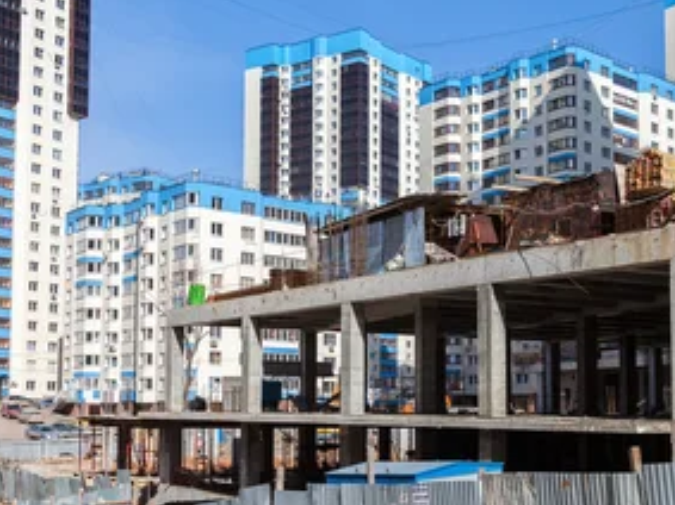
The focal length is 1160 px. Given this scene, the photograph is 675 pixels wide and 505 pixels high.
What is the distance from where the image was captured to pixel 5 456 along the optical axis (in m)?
71.6

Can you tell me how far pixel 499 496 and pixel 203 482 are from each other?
36.1m

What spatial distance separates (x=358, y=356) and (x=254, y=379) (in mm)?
7231

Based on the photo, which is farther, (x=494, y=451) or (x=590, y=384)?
(x=590, y=384)

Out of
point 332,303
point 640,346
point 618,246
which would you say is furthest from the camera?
point 640,346

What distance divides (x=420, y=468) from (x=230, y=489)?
2372cm

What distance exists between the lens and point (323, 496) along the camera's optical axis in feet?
65.1

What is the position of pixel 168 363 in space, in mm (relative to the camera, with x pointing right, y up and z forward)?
(-7119, -4714, 50511)

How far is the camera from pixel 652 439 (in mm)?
36988

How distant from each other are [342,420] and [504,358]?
709 centimetres

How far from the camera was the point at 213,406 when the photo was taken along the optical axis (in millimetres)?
52097

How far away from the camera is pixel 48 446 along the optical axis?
74654 millimetres

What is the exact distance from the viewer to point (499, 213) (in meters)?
34.7

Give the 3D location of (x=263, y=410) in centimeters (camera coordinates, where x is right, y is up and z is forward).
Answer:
(-277, -606, 4499)

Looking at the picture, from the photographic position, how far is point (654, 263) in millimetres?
26047

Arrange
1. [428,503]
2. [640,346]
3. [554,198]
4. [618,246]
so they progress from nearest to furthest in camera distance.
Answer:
[428,503]
[618,246]
[554,198]
[640,346]

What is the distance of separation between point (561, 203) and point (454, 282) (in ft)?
12.4

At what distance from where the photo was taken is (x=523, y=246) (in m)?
30.9

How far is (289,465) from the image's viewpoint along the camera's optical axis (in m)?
50.4

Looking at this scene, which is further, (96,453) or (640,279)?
(96,453)

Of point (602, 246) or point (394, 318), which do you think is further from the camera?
point (394, 318)

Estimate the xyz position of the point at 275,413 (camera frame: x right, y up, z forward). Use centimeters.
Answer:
(-216, -573, 4184)

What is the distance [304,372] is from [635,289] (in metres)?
18.1
